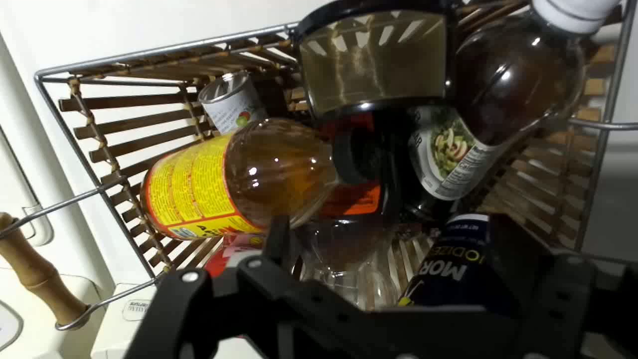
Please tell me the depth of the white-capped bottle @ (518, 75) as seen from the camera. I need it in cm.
18.5 centimeters

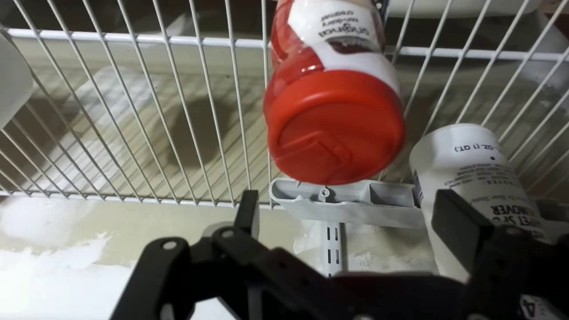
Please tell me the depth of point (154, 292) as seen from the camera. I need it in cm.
8.7 centimeters

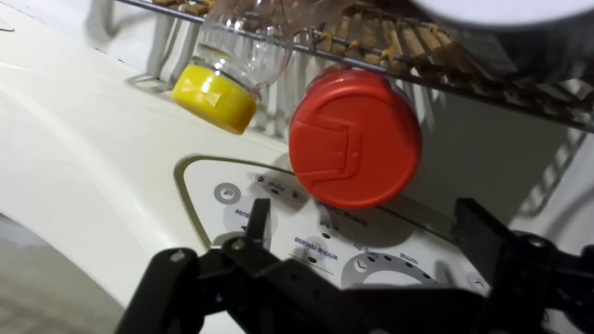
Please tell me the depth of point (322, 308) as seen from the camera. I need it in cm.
7.9 centimeters

